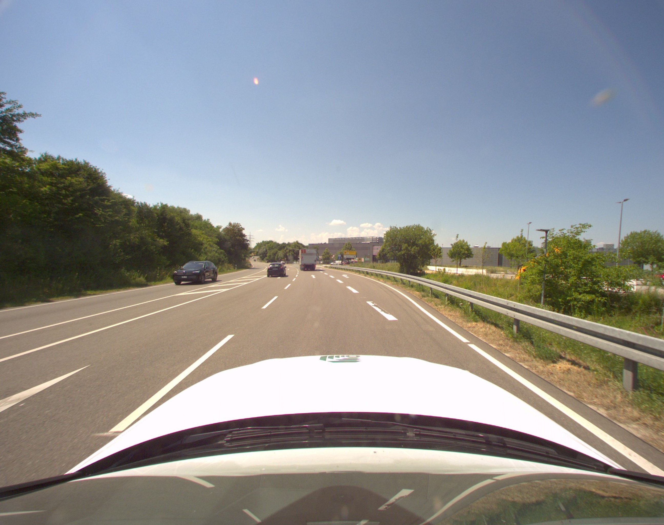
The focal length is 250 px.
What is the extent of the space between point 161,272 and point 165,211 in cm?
937

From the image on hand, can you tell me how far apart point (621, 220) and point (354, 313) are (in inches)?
1664

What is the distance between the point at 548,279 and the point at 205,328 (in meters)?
18.1

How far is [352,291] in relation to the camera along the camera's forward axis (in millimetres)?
12826

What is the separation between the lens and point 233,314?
7405 mm

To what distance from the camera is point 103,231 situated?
16.3 metres

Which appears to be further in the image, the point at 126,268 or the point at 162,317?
the point at 126,268

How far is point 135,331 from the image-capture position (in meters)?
5.56

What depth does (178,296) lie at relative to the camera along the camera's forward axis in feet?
37.0

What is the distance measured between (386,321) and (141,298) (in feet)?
35.7

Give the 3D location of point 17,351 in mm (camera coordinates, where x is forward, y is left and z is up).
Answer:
(4366, 5607, -1567)

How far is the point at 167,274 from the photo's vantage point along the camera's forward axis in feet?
76.1

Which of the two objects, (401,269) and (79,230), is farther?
(401,269)

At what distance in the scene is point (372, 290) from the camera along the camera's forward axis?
44.3 feet

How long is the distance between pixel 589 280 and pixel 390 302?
1294 cm

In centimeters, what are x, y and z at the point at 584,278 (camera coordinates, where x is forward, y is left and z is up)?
(1315, -1314, -92)

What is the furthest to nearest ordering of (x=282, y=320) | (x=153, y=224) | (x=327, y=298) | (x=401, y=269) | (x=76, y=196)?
(x=401, y=269)
(x=153, y=224)
(x=76, y=196)
(x=327, y=298)
(x=282, y=320)

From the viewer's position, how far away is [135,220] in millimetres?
23435

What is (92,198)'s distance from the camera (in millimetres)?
16689

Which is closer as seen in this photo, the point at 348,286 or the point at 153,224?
the point at 348,286

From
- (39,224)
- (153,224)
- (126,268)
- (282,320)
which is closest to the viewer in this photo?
(282,320)

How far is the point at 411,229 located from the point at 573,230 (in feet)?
71.5

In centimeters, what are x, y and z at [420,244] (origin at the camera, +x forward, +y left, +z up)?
(3381, -1146, 216)
